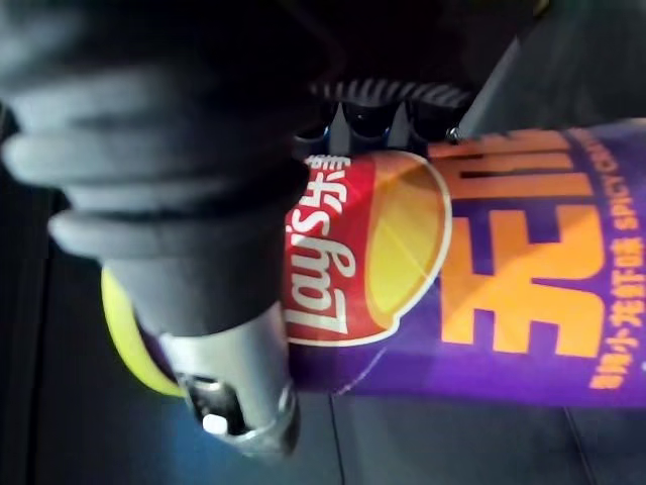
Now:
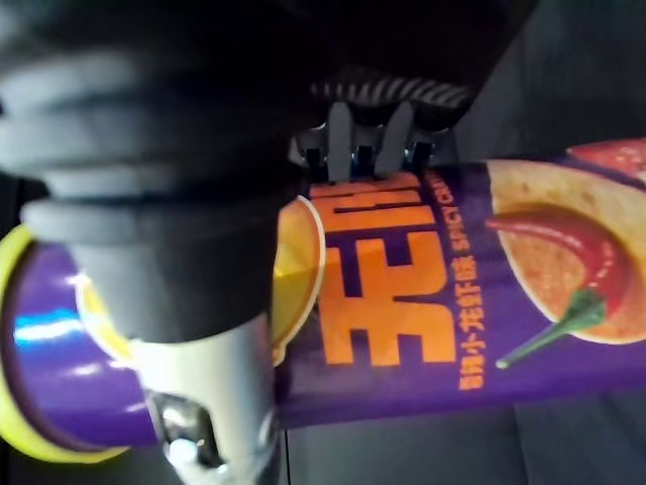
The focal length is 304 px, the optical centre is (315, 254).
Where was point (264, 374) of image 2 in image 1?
on the gripper
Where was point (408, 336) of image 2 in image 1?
moved
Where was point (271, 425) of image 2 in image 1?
on the gripper
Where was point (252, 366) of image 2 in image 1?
on the gripper
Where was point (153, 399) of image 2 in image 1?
on the gripper
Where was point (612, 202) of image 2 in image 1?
out of view
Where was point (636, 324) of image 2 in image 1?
out of view
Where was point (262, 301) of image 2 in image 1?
on the gripper
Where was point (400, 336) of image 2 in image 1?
moved
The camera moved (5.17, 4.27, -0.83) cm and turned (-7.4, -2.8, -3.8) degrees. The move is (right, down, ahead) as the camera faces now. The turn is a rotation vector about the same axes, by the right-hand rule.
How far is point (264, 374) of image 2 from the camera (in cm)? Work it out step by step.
In image 1: it moves with the camera, so can't triangulate
Depth by eye ≈ 6.6 cm
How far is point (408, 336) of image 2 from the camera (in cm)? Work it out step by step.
In image 1: it moved, so can't triangulate
Depth by eye ≈ 7.8 cm
